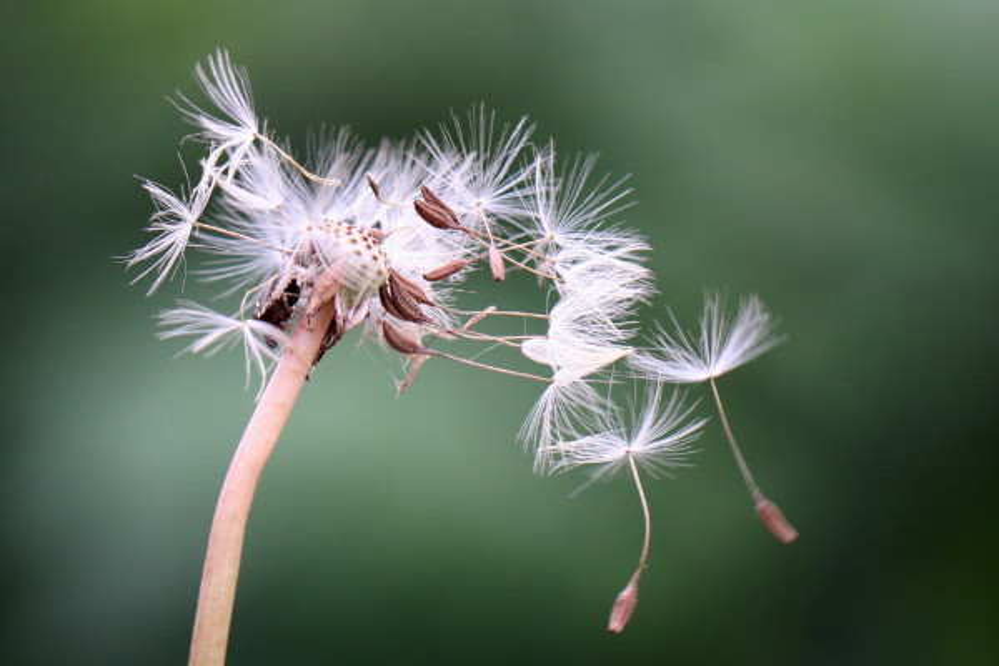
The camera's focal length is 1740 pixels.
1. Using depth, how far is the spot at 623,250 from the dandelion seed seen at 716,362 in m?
0.009 m
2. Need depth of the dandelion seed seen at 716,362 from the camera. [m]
0.102 m
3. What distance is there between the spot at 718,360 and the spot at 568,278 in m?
0.010 m
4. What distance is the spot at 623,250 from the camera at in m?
0.102 m
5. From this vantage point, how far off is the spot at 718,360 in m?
0.102 m
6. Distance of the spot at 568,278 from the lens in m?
0.104 m
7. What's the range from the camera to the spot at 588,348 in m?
0.098 m
